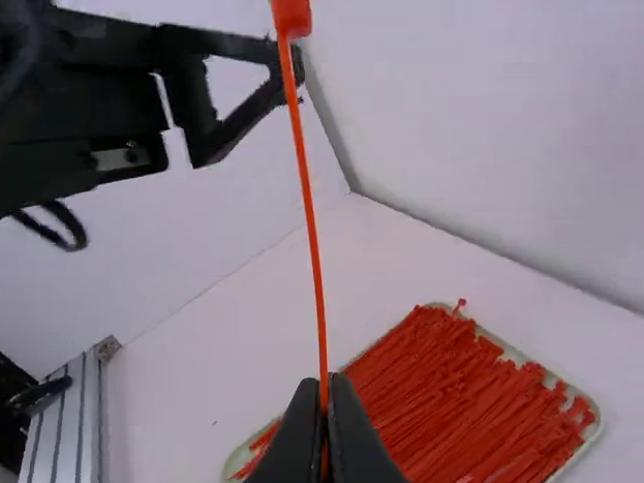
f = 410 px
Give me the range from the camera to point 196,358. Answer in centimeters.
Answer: 71.4 centimeters
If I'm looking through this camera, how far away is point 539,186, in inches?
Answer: 20.3 inches
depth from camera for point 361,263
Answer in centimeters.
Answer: 74.9 centimeters
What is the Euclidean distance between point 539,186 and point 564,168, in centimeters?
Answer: 5.2 centimeters
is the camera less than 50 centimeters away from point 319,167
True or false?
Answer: false
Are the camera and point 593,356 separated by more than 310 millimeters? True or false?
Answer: true
